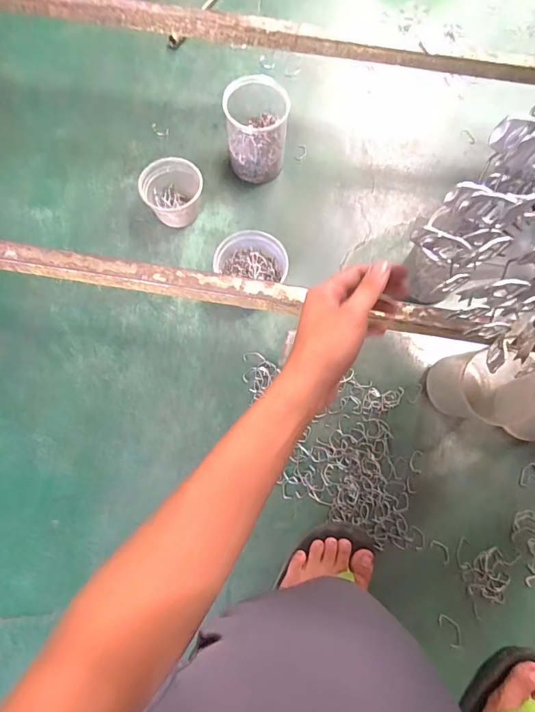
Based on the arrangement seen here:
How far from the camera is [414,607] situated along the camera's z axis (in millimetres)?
601

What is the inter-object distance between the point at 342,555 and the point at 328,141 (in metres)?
0.728

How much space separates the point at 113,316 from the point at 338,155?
51.4 cm

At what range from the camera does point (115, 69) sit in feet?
2.888

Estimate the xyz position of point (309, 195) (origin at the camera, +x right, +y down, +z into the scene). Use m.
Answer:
(0.078, -0.297, 0.799)

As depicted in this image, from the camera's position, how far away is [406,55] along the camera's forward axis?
701mm

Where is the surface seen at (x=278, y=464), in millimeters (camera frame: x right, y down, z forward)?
(9, 89, 354)

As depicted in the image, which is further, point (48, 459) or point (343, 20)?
point (343, 20)

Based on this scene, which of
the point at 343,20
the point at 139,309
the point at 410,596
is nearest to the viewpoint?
the point at 410,596

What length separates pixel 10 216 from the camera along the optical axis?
2.524 ft

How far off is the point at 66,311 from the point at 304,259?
1.361 ft

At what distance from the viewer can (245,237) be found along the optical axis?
0.706m

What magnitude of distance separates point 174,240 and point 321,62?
1.665 ft

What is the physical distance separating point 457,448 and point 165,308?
522 mm

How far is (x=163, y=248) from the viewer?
0.765m

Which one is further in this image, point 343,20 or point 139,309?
point 343,20

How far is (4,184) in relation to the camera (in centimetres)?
79.6

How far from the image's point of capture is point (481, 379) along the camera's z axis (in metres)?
0.689

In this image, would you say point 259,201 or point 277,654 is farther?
point 259,201

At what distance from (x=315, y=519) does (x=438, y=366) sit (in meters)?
0.308

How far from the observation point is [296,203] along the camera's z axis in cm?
79.3

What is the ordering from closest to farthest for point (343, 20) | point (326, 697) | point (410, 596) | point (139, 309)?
point (326, 697)
point (410, 596)
point (139, 309)
point (343, 20)

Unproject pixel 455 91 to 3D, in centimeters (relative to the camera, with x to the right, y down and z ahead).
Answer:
(38.2, -53.7, 88.0)
